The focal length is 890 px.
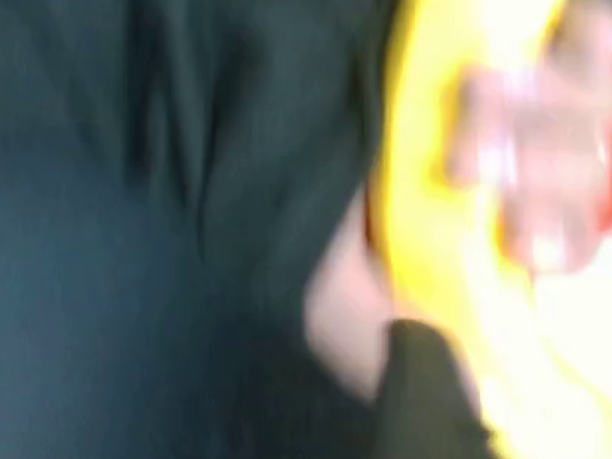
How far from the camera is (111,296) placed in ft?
1.499

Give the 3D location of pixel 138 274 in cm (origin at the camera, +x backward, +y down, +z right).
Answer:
(-45.0, 2.3, -8.5)

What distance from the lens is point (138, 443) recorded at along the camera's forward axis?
0.456 metres

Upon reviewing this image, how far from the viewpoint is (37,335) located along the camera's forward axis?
0.475 m

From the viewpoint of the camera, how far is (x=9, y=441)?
0.485 metres

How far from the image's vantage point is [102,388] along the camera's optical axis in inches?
18.19

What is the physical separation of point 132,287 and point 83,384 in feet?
0.197

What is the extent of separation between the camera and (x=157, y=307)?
447 millimetres

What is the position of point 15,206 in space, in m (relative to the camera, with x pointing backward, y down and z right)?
(-0.476, -0.012, -0.156)

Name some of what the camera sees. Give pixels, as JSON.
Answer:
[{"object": "banana", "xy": [466, 33]}]

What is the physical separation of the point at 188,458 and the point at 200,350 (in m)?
0.055

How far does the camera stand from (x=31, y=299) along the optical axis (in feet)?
1.559

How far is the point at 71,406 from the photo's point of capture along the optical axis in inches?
18.49
